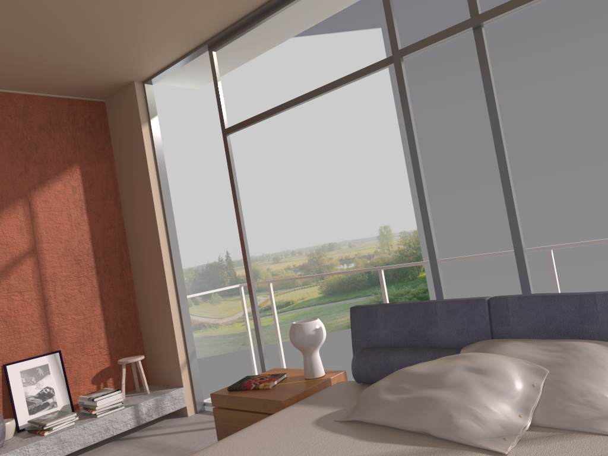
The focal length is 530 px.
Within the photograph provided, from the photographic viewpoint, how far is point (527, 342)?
2207mm

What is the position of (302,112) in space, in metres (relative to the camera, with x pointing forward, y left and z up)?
(22.53, 0.06, 4.94)

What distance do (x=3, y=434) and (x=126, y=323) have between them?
1470 millimetres

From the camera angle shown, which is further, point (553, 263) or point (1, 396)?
point (1, 396)

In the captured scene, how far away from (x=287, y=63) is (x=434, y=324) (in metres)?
21.3

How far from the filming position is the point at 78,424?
13.7 ft

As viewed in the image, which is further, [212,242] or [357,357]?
[212,242]

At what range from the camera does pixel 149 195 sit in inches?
194

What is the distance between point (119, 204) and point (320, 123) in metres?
18.0

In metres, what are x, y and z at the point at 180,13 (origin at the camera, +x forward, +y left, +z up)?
(3.79, 0.89, 1.55)

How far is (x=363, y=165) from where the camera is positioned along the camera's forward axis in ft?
74.7

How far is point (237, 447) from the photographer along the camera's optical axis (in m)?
2.20

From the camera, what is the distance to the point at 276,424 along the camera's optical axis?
7.90ft

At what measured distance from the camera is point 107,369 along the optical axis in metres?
4.93

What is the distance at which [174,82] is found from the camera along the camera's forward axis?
16.9ft

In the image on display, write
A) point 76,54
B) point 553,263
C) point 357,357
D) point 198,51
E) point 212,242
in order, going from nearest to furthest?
point 357,357, point 553,263, point 76,54, point 198,51, point 212,242

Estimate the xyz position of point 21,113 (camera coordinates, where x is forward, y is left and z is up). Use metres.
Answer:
(4.71, 2.53, 1.02)

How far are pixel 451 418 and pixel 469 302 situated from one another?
0.79m

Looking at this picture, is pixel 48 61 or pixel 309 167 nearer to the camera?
pixel 48 61

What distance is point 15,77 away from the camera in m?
4.41

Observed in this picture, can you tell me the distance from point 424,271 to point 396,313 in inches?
810

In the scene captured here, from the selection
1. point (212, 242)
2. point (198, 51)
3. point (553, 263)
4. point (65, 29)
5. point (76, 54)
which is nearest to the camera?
point (553, 263)

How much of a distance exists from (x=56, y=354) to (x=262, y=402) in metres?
2.58
